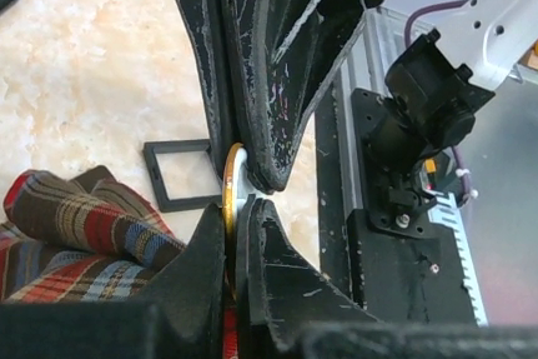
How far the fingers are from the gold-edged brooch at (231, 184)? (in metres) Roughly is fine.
0.01 metres
